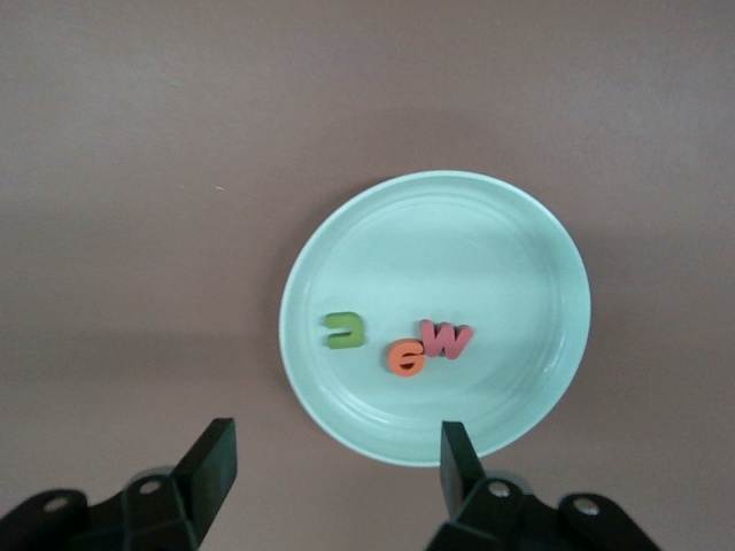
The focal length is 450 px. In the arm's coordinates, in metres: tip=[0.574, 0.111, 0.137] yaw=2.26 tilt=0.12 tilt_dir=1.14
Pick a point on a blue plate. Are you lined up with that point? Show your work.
Blue plate: pixel (453, 247)
Spot straight below the gripper: (341, 322)
Error right in the picture ≈ 0.074 m
Error up in the picture ≈ 0.049 m
Picture right, in the arm's axes = (cos(yaw), sin(yaw)) = (cos(2.26), sin(2.26)) = (-0.636, 0.772)
Picture up, in the arm's axes = (-sin(yaw), cos(yaw)) = (-0.772, -0.636)
Move = error right · picture right + error up · picture up = 0.074 · (-0.636, 0.772) + 0.049 · (-0.772, -0.636) = (-0.085, 0.026) m
Goal = tip + move = (0.574, 0.111) + (-0.085, 0.026) = (0.489, 0.137) m
Distance to move = √((-0.085)² + 0.026²) = 0.089 m
Lined up (within 0.02 m)? 0.089 ≥ 0.02, so no
